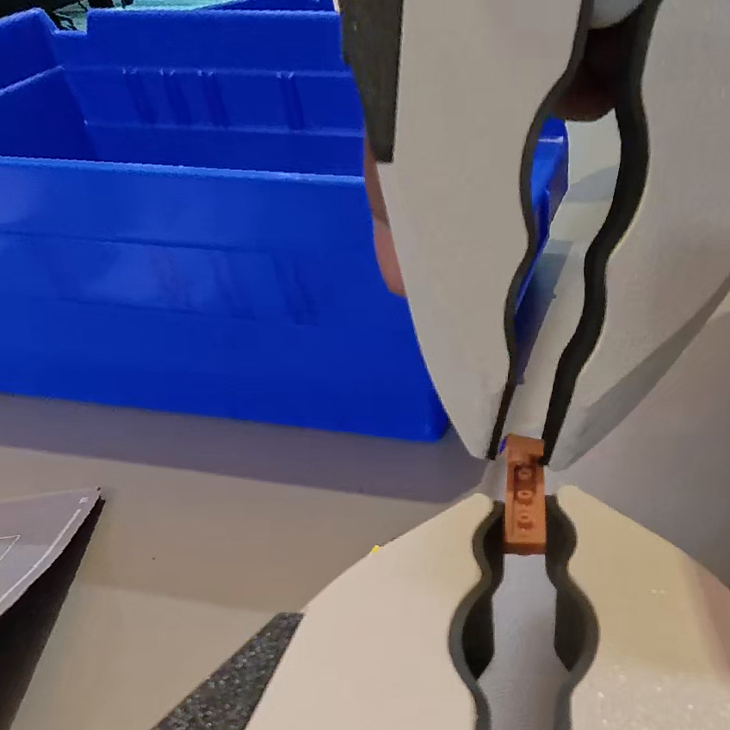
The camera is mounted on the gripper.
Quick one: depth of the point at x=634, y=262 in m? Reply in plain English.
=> The depth is 0.122 m.
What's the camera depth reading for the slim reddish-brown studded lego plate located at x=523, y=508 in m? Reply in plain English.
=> About 0.129 m from the camera.
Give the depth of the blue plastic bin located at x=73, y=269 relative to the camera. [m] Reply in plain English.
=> Close to 0.287 m.
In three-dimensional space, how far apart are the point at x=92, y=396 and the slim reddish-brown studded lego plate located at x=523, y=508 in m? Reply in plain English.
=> My estimate is 0.252 m.
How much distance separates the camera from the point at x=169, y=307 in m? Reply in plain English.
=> I'd say 0.282 m.
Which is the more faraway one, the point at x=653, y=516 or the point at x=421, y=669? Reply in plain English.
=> The point at x=653, y=516 is farther.
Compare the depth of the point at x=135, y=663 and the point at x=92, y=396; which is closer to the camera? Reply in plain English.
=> That's the point at x=135, y=663.
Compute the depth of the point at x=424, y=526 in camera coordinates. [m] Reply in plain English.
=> Estimated at 0.111 m.
